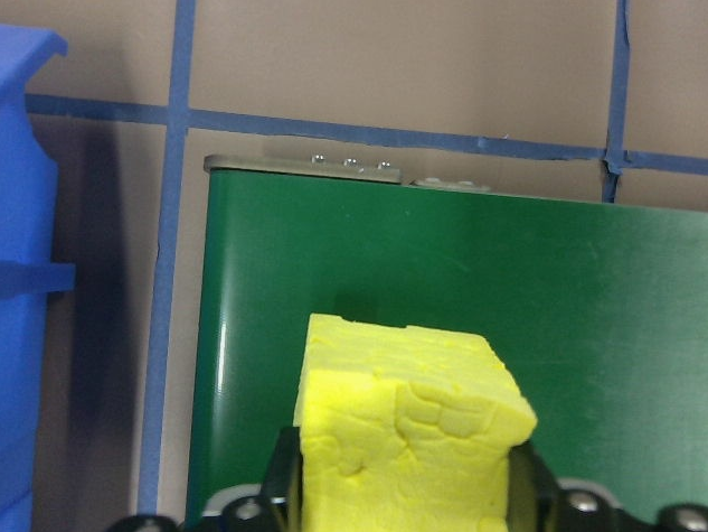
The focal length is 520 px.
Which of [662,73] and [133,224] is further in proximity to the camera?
[662,73]

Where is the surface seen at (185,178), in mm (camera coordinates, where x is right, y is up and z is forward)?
(-88, 46, 272)

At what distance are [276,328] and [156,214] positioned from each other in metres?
0.110

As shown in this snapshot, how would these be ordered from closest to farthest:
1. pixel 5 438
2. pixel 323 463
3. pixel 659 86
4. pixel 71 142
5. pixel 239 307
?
1. pixel 323 463
2. pixel 239 307
3. pixel 5 438
4. pixel 71 142
5. pixel 659 86

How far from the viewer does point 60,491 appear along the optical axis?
0.876 feet

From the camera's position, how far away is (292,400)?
20.6 cm

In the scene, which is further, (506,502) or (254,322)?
(254,322)

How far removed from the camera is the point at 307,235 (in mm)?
207

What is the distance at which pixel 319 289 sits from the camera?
0.208 metres

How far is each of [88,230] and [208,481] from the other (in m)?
0.145

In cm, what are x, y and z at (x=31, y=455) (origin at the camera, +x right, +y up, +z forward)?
(-15.9, -9.4, 25.6)

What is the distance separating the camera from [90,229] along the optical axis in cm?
26.8

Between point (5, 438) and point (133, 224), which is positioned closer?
point (5, 438)

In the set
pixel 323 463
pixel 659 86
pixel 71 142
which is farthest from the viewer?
pixel 659 86

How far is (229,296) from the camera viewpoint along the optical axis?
206 millimetres

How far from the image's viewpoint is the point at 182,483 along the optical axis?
272 mm

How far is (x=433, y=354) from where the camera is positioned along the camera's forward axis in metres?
0.154

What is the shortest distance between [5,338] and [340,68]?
0.205 metres

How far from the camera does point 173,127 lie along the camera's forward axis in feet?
0.891

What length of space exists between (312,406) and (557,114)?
23.1 cm

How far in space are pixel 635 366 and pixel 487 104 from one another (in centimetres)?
15.4

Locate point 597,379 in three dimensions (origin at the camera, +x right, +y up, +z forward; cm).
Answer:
(10.3, -4.8, 21.7)
